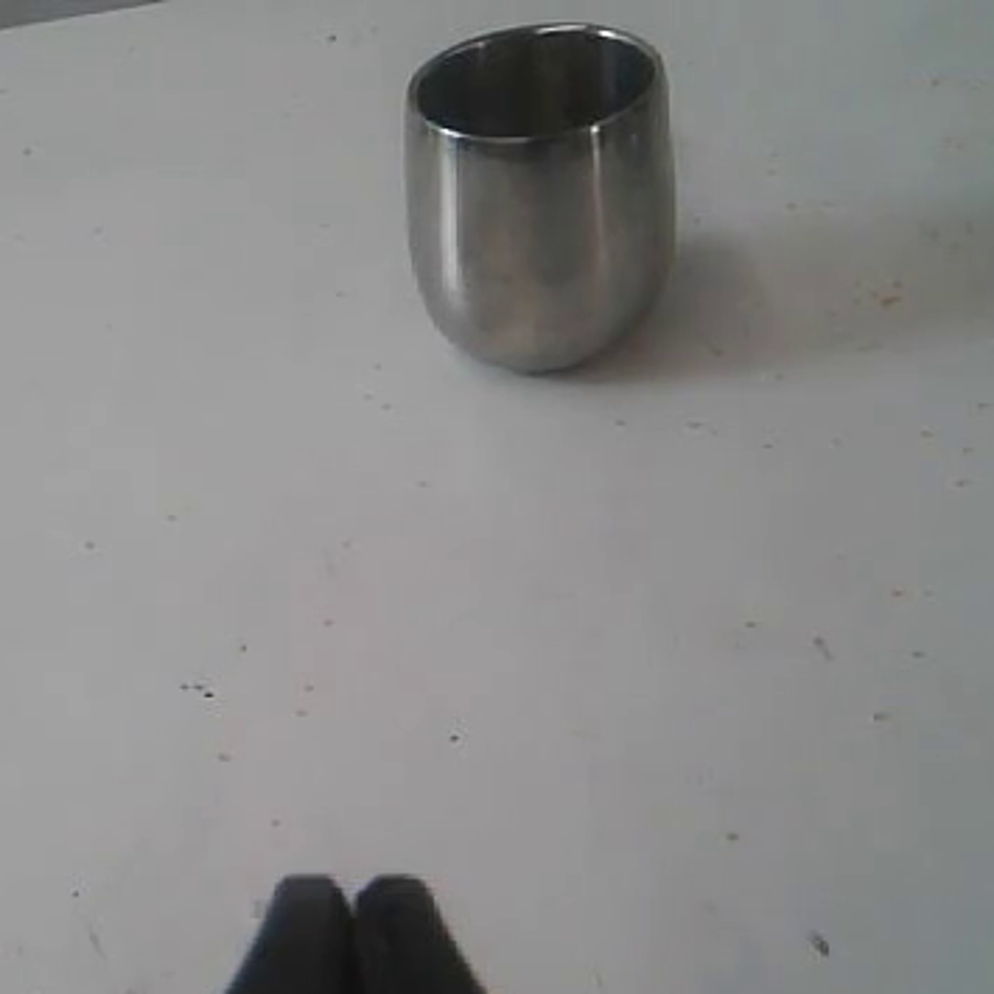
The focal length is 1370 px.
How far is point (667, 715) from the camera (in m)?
0.296
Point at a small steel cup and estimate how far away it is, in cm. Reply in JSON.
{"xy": [550, 85], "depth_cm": 39.4}
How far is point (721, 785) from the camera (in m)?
0.280
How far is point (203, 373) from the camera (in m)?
0.427
